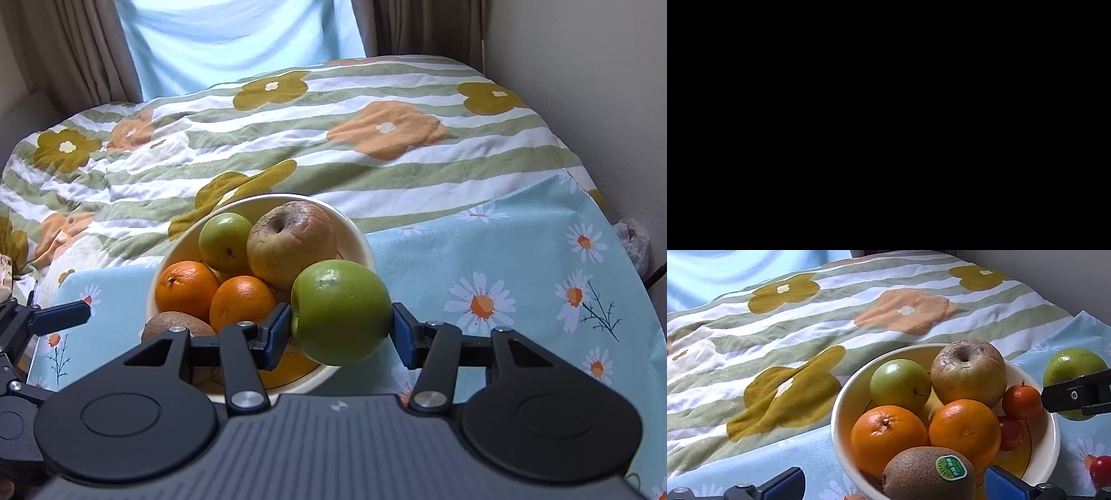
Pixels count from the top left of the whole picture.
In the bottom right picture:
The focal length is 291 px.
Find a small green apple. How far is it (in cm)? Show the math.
Location: (900, 385)
Opposite edges: (871, 378), (931, 390)
Apparent span = √((931 − 871)² + (390 − 378)²) = 61 px
Physical span ≈ 5.5 cm
Distance from the camera = focal length × physical span ÷ apparent span = 291 × 5.5 ÷ 61 = 26.2 cm
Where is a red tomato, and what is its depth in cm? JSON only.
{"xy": [1009, 433], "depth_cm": 23.5}
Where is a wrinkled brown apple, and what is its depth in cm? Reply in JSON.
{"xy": [969, 374], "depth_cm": 23.8}
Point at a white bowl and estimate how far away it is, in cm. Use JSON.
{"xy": [838, 414], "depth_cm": 25.1}
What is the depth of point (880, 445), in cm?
20.8
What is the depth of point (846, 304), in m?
0.86
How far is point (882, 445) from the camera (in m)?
0.21
